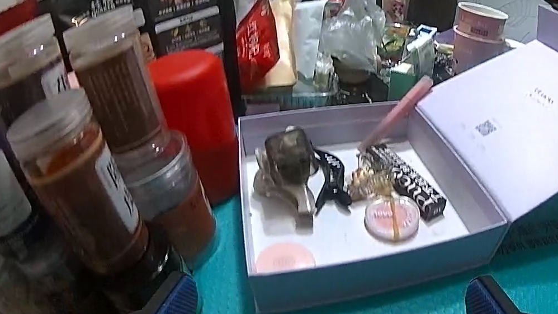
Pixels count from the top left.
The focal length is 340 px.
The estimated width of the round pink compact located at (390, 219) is 5.6 cm.
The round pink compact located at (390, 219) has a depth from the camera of 33.3 cm.
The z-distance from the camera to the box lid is 32.0 cm.
